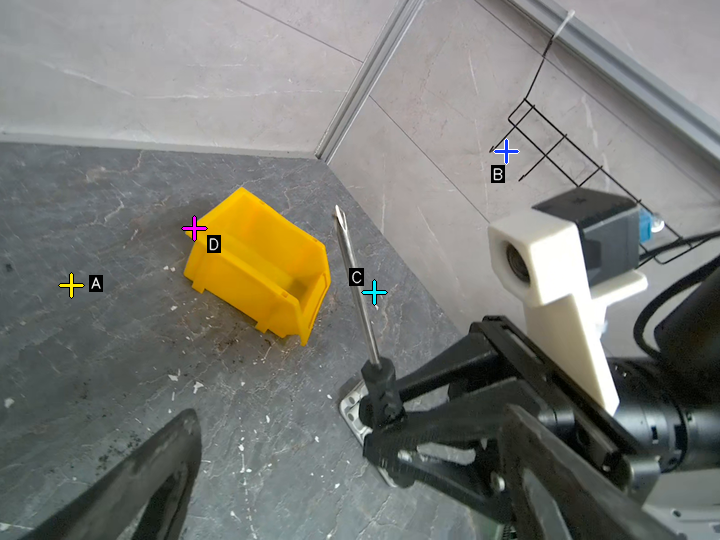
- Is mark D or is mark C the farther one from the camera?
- Mark C
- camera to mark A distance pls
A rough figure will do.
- 0.30 m
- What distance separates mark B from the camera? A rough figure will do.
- 0.59 m
